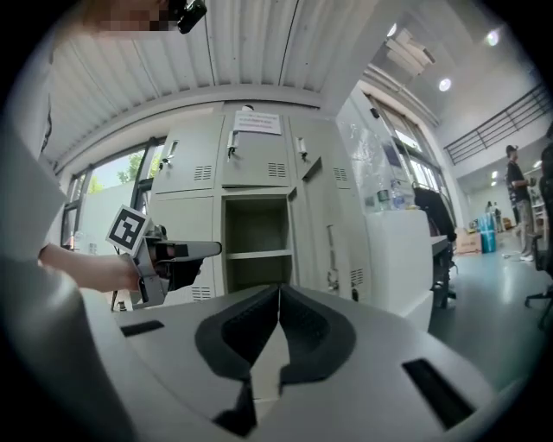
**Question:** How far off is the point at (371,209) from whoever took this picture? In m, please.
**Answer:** Approximately 0.580 m.

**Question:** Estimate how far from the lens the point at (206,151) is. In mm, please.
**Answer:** Approximately 473 mm.

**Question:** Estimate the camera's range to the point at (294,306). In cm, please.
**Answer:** Approximately 8.2 cm.

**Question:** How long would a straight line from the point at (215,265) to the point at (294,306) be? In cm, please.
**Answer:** Approximately 40.0 cm.

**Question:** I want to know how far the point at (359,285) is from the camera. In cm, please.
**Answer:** Approximately 45.6 cm.

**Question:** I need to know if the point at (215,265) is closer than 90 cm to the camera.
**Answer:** Yep.

